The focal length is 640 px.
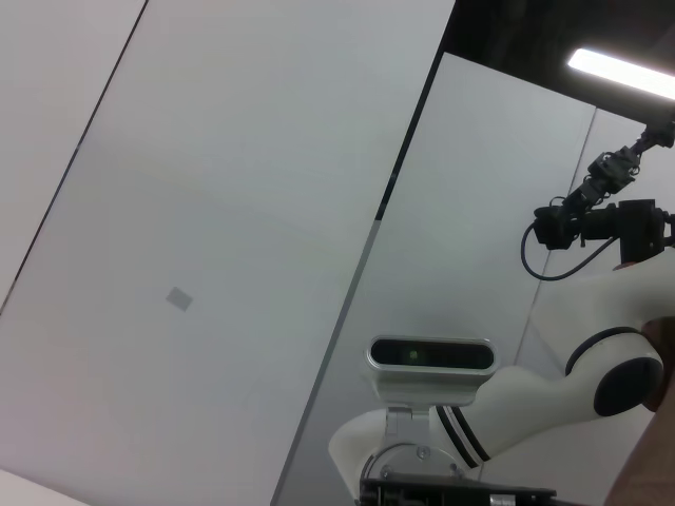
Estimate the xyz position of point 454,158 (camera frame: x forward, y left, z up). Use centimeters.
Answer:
(146.3, -28.1, 22.3)

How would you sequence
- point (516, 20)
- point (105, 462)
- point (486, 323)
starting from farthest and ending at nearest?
point (516, 20) → point (486, 323) → point (105, 462)

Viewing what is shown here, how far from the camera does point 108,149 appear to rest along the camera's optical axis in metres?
0.836

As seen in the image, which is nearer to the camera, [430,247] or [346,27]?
[346,27]

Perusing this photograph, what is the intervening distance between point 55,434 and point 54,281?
190mm

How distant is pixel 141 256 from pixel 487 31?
346.8 cm

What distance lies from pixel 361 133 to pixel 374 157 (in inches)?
1.51

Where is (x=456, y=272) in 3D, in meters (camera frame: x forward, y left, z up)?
(1.406, -0.275, -0.035)

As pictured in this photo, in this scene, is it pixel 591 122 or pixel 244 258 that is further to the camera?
pixel 591 122

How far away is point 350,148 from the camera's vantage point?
87.3cm

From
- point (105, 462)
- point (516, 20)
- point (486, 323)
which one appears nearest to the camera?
point (105, 462)

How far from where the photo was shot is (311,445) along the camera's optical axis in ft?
4.387

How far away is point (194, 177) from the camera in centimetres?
84.9

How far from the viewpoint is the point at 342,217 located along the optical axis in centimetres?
86.2

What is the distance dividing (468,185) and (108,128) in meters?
0.856

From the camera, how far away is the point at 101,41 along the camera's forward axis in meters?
0.786

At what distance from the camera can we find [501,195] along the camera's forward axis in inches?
56.94

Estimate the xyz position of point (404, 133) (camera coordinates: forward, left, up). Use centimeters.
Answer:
(88.3, -10.2, 16.9)

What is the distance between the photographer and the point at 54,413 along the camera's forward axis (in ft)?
2.654

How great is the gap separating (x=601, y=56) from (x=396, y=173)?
2718mm

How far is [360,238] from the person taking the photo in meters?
0.862

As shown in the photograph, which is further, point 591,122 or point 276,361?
point 591,122

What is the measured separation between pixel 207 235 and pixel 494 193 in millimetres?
809
